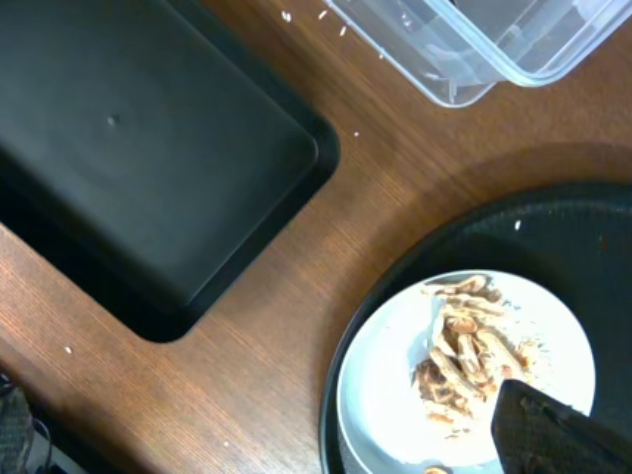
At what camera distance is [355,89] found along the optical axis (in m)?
0.333

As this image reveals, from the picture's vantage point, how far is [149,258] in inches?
13.40

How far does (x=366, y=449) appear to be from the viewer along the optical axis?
1.218 feet

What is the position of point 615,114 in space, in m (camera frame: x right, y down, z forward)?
(0.206, -0.085, 0.352)

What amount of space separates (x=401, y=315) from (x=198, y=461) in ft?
0.652

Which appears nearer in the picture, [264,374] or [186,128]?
[186,128]

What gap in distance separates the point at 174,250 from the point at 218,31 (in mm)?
154

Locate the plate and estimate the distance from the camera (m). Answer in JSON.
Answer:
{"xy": [385, 414], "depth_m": 0.372}

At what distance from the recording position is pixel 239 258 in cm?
34.3

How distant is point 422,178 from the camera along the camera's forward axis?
1.142 feet

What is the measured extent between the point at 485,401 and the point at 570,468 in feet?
1.027

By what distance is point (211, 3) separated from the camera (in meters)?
0.315

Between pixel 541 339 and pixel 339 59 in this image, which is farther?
pixel 541 339

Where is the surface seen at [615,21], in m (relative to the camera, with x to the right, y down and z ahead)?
(0.138, -0.100, 0.236)

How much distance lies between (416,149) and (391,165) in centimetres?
2.0

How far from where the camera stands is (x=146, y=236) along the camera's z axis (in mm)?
337

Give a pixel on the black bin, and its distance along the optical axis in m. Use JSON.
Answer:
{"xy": [112, 136], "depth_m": 0.323}

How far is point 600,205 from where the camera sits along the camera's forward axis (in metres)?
0.356
